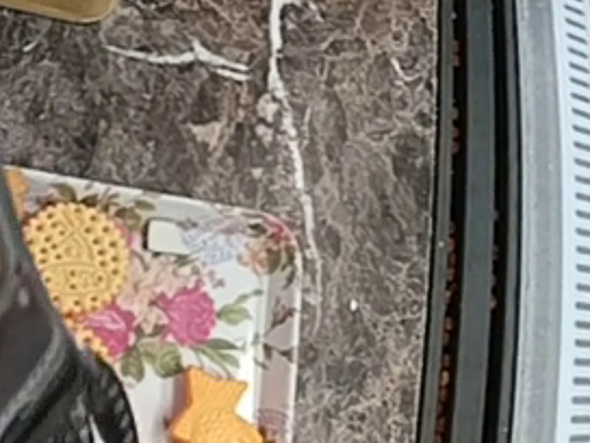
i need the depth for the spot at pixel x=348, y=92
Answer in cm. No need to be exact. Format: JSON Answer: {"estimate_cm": 38}
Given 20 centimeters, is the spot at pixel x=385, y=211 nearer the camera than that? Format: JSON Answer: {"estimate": false}
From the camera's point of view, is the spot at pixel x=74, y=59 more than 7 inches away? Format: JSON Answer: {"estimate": true}
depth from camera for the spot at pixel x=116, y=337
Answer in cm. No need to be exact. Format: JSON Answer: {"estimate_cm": 31}
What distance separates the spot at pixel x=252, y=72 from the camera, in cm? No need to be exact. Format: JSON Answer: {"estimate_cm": 36}
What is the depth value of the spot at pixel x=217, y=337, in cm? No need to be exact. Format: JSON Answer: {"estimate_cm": 33}
